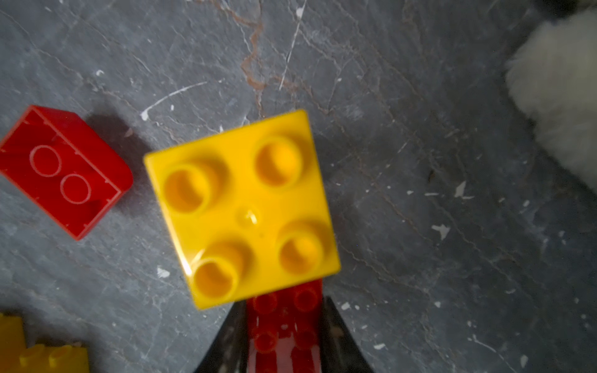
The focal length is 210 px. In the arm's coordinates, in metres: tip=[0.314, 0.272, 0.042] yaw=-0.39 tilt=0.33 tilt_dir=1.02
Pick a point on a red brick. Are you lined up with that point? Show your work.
Red brick: pixel (284, 323)
Going straight down, the gripper lands at: (288, 306)
Error right in the image ≈ -0.002 m
Error up in the image ≈ 0.003 m
Image right, in the arm's axes = (cos(yaw), sin(yaw)) = (cos(-0.39), sin(-0.39)) = (0.925, -0.380)
Image up, in the arm's axes = (-sin(yaw), cos(yaw)) = (0.380, 0.925)
Move = error right × image right + error up × image up = -0.002 × (0.925, -0.380) + 0.003 × (0.380, 0.925) = (-0.001, 0.004) m
New position = tip + move = (0.314, 0.272) + (-0.001, 0.004) = (0.313, 0.276) m
Length of the move = √((-0.001)² + 0.004²) = 0.004 m
Lined up (within 0.02 m)? 0.004 < 0.02, so yes
